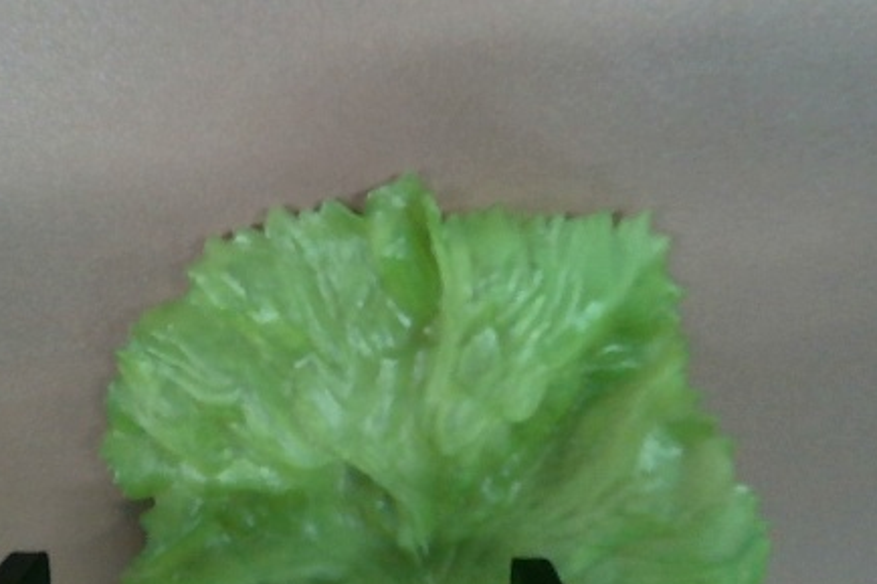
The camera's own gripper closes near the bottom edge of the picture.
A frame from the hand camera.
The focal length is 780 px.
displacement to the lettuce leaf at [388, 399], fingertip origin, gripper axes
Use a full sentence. Relative to the jaws and in their own frame, the lettuce leaf at [388, 399] is 20mm right, 42mm up and 15mm back.
